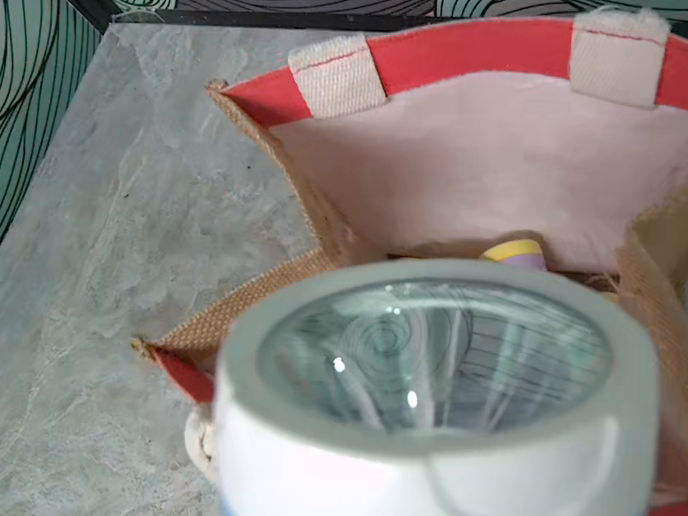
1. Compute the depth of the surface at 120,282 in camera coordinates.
~0.565 metres
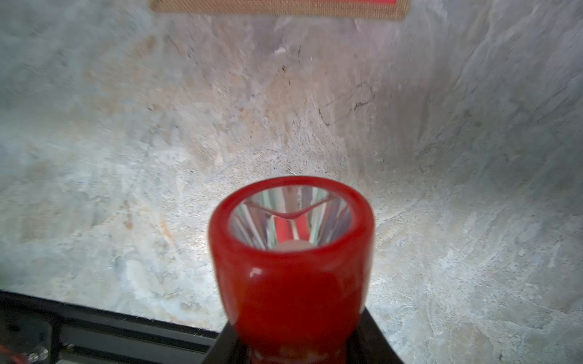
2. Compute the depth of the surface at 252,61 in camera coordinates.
~0.217 metres
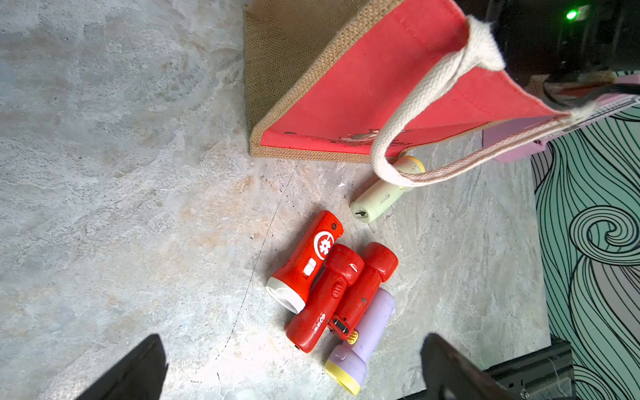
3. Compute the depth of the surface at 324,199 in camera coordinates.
~0.366 metres
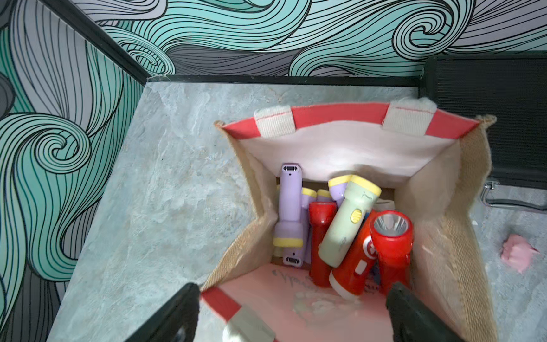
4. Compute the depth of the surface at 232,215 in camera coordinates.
~0.449 metres
